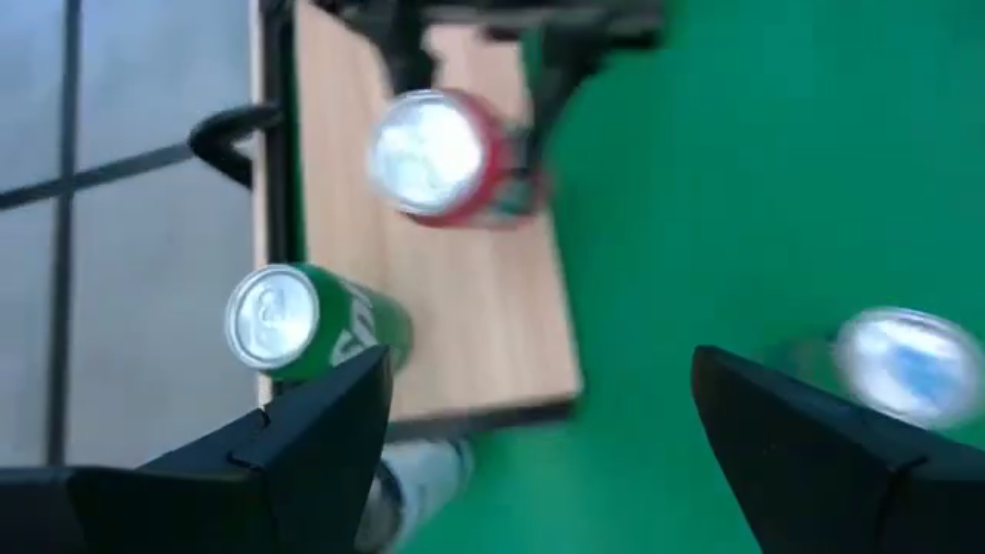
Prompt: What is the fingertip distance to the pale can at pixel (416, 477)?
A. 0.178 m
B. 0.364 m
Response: A. 0.178 m

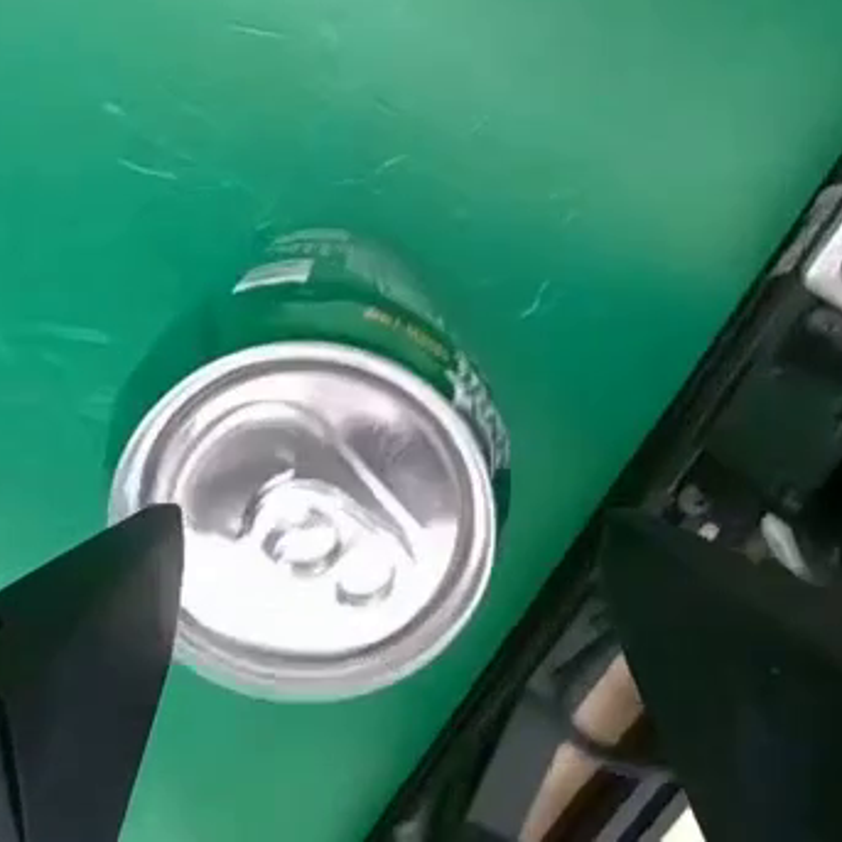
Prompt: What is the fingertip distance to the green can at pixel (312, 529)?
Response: 0.014 m

